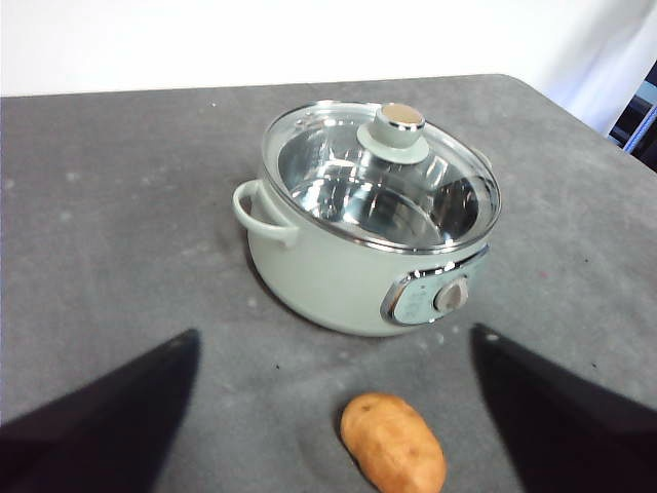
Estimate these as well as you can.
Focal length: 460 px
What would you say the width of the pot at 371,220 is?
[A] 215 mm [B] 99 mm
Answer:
A
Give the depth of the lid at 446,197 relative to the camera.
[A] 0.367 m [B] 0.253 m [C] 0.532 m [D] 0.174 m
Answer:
C
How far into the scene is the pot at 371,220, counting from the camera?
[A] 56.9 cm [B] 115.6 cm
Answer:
A
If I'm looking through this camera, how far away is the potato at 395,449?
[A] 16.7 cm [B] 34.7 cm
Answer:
B
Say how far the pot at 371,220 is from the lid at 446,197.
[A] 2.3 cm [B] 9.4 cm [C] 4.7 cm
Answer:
B
